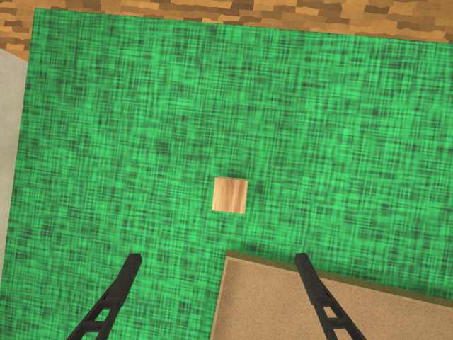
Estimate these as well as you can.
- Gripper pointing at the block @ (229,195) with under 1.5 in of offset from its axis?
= Yes.
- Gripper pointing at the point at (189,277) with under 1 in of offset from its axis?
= No.
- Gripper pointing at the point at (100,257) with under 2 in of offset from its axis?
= No.
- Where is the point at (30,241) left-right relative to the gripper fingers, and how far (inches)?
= left by 7.0
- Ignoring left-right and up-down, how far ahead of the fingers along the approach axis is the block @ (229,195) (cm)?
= 3.7
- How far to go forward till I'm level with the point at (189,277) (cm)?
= 3.0
